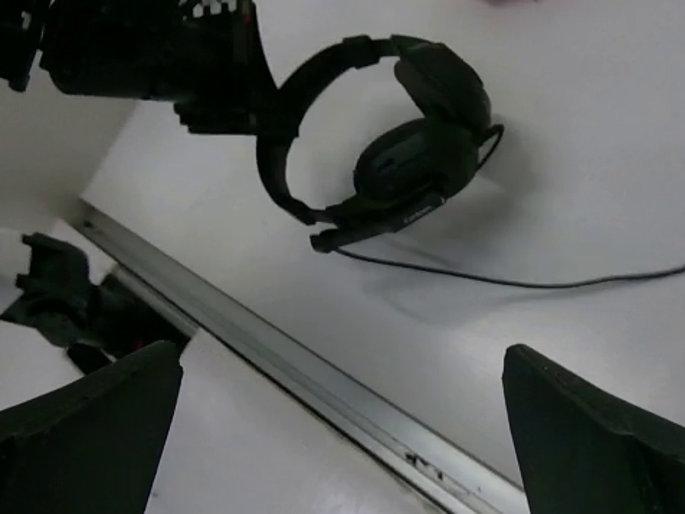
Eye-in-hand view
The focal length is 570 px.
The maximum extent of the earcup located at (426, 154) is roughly 8.6 centimeters.
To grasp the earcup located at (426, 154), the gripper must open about 4.8 centimeters.
